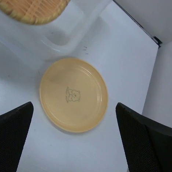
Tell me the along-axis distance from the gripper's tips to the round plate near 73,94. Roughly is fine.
6 in
